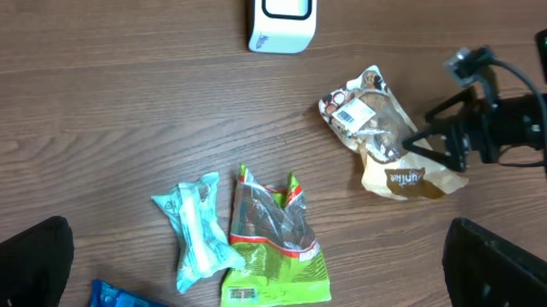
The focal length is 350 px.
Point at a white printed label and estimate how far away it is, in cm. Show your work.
Pixel: (354, 113)
Opposite edges: (344, 105), (363, 124)
Size in pixels = √((363 − 344)² + (124 − 105)²) = 27 px
Actual size ≈ 3.8 cm
Depth = focal length × actual size ÷ size in pixels = 350 × 3.8 ÷ 27 = 49.3 cm
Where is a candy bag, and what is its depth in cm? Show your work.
Pixel: (210, 256)
Opposite edges: (183, 183), (210, 275)
Size in pixels = √((210 − 183)² + (275 − 183)²) = 96 px
Actual size ≈ 10.9 cm
Depth = focal length × actual size ÷ size in pixels = 350 × 10.9 ÷ 96 = 39.7 cm
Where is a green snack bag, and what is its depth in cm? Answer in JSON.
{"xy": [281, 278], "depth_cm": 42.8}
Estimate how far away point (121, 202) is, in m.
0.434
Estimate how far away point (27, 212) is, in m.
0.407
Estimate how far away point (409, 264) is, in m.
0.501
